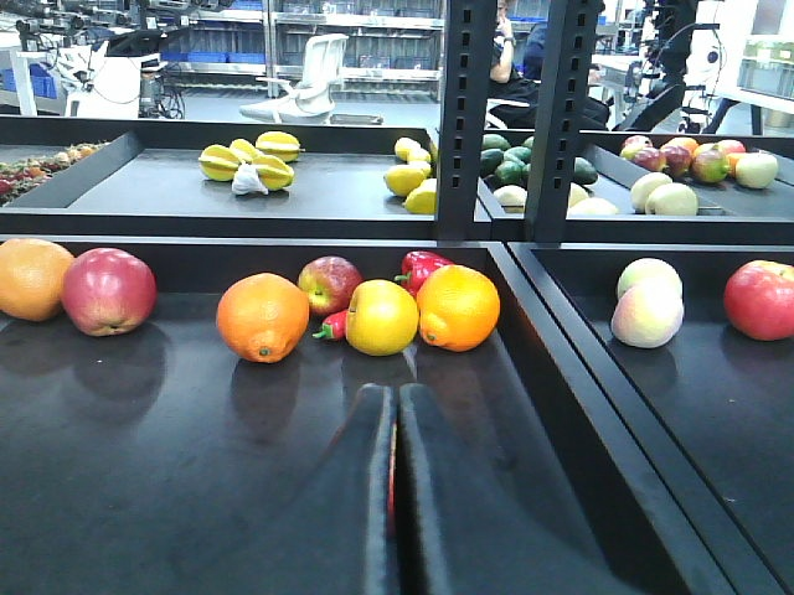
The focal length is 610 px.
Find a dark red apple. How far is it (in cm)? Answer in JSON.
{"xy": [676, 155], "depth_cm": 145.2}
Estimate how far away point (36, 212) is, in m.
0.869
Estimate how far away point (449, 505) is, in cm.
7.6
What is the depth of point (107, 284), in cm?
66.6
